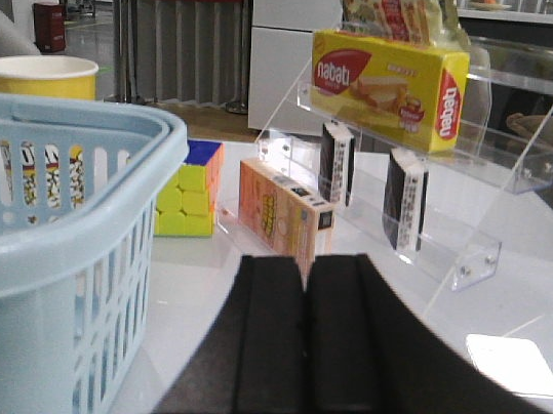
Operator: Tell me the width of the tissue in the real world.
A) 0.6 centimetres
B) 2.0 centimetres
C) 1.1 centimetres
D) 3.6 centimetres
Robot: D
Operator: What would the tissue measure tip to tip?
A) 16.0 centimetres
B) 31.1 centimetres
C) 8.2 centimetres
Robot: C
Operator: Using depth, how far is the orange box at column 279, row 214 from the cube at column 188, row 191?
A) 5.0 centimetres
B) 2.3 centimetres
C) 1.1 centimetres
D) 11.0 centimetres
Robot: D
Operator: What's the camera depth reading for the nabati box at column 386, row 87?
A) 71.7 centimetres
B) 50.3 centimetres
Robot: B
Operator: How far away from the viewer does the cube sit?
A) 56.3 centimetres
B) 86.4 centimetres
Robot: A
